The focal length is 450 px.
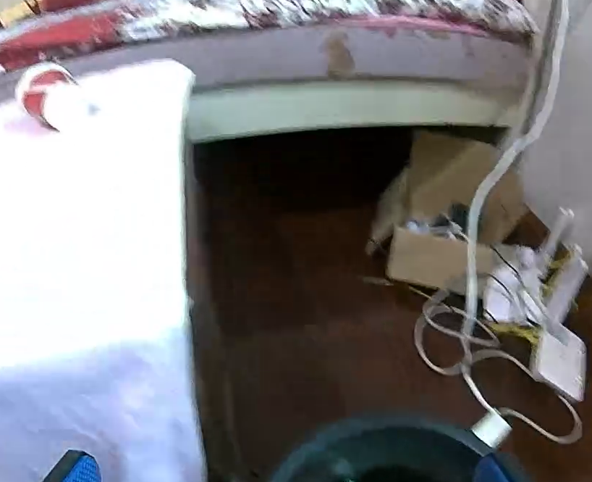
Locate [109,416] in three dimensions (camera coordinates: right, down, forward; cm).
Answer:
(-11.1, 10.0, 23.2)

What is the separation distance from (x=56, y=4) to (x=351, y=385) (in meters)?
1.46

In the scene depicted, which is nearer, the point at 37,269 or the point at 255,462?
the point at 37,269

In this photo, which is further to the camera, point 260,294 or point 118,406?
point 260,294

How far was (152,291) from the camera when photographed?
8.55 inches

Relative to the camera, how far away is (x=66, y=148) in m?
0.38

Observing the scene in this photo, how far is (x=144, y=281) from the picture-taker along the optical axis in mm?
222

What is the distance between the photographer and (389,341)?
0.76 metres

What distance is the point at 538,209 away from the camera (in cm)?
93.7

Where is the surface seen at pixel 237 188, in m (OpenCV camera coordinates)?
(-0.153, -0.141, 1.161)

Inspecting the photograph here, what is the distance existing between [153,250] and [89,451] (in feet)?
0.46

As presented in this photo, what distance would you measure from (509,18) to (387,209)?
50.7cm

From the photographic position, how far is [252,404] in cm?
65.3

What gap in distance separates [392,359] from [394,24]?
59.9 cm

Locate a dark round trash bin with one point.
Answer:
[282,479]

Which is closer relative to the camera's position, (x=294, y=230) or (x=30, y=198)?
(x=30, y=198)

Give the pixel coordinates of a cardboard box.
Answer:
[449,233]

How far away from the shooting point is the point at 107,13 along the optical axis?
0.68 meters

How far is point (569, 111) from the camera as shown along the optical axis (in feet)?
2.59
